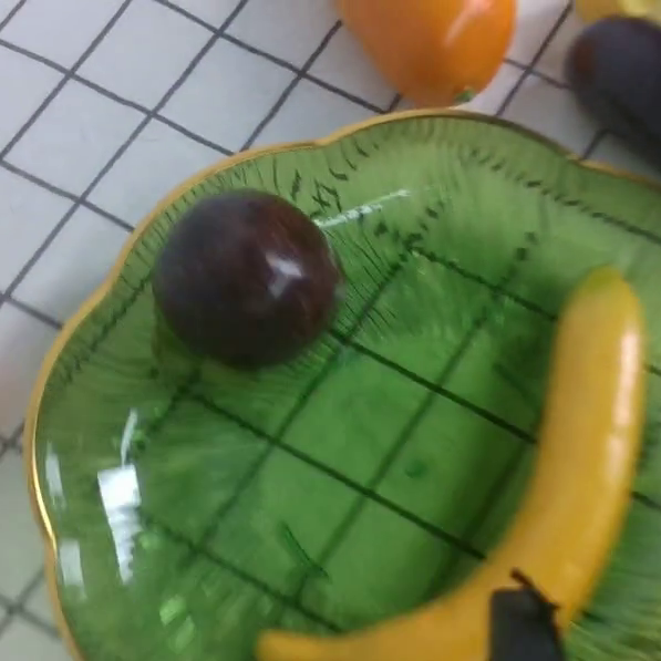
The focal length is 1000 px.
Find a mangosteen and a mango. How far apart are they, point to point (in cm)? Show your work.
Mangosteen: at (245, 278), depth ≈ 30.1 cm
Mango: at (432, 39), depth ≈ 34.9 cm
Offset across the image ≈ 10.7 cm
Depth offset = 34.9 - 30.1 = 4.8 cm
Straight-line distance = √(offset across the image² + depth offset²) = √(10.7² + 4.8²) = 11.7 cm
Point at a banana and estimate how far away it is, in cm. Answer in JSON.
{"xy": [559, 522], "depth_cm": 30.0}
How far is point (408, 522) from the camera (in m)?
0.338
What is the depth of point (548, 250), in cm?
35.9
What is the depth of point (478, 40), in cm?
34.9
